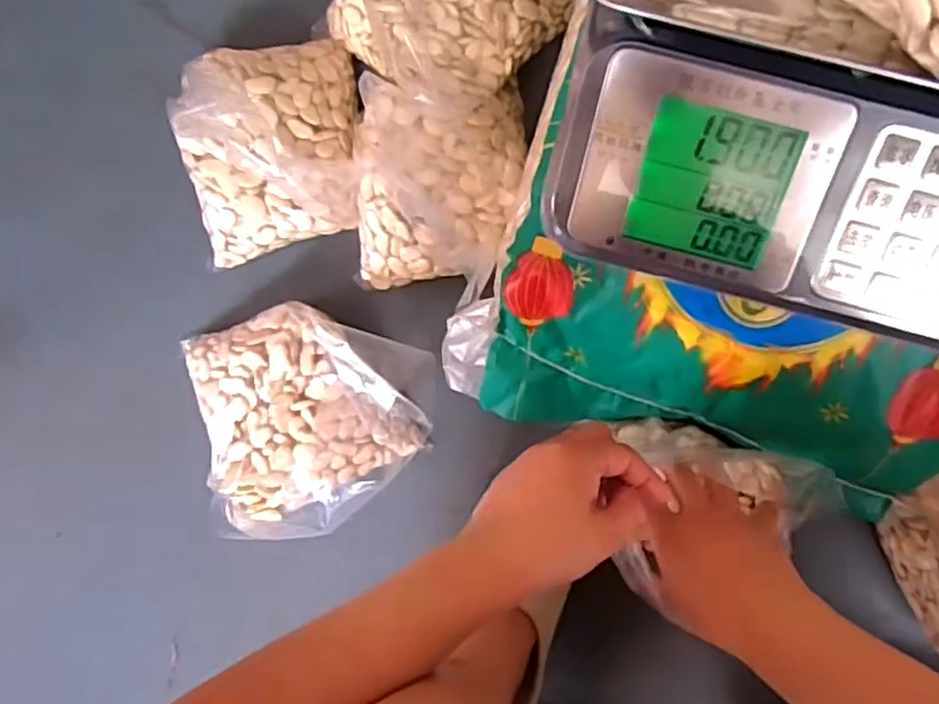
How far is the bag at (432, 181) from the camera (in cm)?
57.9
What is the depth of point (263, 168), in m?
0.547
